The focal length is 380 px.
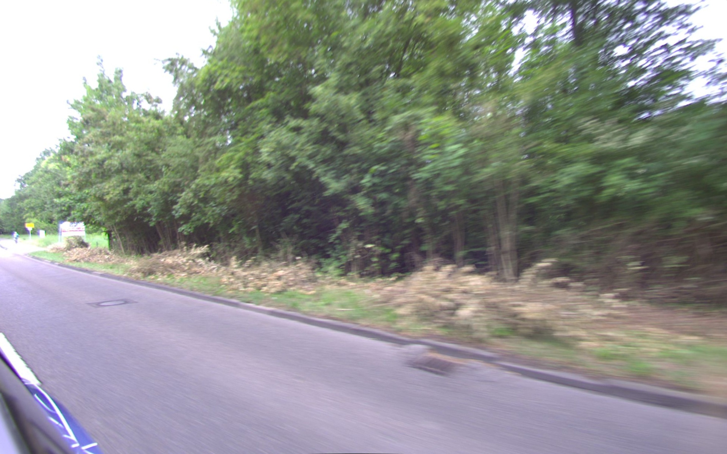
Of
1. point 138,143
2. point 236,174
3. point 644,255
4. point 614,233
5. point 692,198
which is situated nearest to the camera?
point 692,198

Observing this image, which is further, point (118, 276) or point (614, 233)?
point (118, 276)

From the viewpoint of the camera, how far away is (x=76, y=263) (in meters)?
17.2

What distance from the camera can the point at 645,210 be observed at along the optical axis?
267 inches

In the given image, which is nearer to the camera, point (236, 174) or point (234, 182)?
point (236, 174)

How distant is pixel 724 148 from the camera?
523 centimetres

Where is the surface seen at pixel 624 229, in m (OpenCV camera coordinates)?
(4.59, 0.06, 6.51)

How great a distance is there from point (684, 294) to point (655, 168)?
2.46 meters

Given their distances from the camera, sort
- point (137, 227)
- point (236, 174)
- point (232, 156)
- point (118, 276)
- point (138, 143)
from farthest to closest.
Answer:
point (137, 227) → point (138, 143) → point (118, 276) → point (232, 156) → point (236, 174)

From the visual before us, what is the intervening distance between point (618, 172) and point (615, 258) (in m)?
1.40

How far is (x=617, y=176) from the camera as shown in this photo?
6022 millimetres

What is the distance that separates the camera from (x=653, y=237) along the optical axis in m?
6.34

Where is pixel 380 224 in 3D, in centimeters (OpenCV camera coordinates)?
(65, -3, 1075)

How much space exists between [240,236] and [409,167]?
8.37 meters

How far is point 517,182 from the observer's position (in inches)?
295

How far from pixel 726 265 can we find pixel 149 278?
13.1 m

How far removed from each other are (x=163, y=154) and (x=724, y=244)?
16.7 meters

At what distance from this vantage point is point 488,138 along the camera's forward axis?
7.60 meters

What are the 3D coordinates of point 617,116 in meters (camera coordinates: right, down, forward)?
(4.16, -1.71, 6.06)

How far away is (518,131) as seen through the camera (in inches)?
257

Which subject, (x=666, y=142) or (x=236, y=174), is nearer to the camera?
(x=666, y=142)

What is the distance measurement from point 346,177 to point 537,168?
13.8 ft

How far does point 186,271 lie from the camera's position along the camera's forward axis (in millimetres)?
10965
